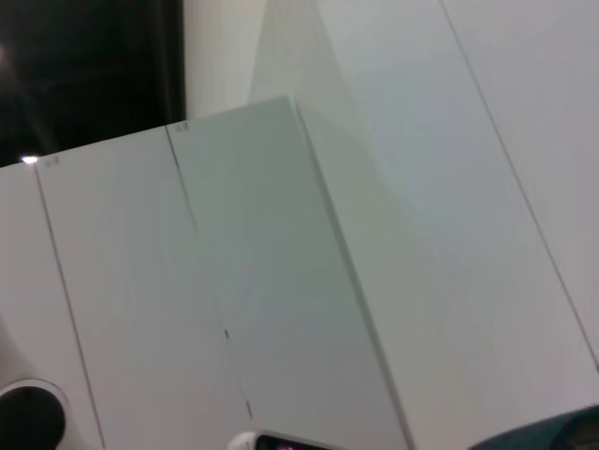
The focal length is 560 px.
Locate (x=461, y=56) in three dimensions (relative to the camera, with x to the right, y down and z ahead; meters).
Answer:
(0.207, -0.227, 0.756)

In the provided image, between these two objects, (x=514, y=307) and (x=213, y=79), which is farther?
(x=213, y=79)

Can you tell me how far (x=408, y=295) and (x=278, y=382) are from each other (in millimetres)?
422

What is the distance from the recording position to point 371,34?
0.973 metres

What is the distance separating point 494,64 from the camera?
2.292ft

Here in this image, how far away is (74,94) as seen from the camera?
3458 millimetres

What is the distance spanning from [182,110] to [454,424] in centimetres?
251.0

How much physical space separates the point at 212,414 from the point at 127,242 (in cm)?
45.0

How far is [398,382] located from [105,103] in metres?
2.912

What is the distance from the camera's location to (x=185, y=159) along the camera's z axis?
1.413 metres

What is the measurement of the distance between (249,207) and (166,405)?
0.500 meters

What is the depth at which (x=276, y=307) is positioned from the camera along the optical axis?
4.495ft

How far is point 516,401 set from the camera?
85.6 cm

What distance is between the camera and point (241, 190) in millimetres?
1414

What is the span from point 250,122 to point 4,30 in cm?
221.8

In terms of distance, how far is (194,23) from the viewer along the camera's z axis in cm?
239.2

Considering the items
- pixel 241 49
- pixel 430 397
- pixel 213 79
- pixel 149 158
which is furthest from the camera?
pixel 213 79

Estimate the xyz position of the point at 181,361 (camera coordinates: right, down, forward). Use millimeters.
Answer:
(-289, 309, 1322)

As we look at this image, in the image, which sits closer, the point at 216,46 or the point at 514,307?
the point at 514,307

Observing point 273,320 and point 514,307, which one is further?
point 273,320

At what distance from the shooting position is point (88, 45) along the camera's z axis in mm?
3158

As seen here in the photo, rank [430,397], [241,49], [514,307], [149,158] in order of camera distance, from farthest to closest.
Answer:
[241,49]
[149,158]
[430,397]
[514,307]

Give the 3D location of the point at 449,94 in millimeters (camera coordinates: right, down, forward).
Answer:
(203, -189, 801)
